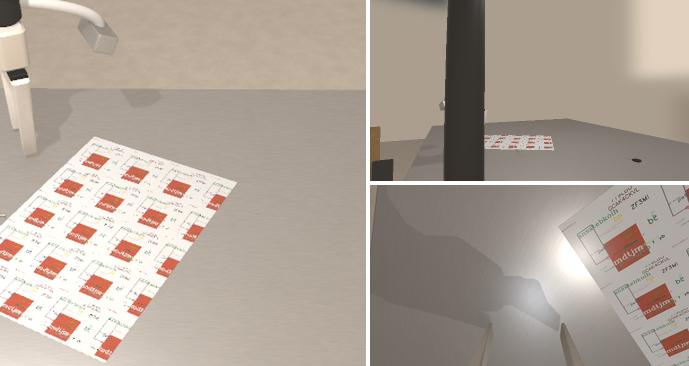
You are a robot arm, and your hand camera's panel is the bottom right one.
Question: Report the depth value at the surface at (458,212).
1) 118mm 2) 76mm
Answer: 1

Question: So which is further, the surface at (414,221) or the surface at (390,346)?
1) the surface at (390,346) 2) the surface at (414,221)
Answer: 1

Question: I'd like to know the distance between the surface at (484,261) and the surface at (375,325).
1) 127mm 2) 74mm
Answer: 1

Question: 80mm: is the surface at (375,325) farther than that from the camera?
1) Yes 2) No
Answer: 1

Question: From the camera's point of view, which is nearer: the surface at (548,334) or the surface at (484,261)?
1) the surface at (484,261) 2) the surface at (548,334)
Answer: 1

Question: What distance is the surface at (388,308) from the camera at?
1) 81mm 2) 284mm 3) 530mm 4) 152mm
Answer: 4

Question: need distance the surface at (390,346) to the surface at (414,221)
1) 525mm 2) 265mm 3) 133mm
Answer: 3

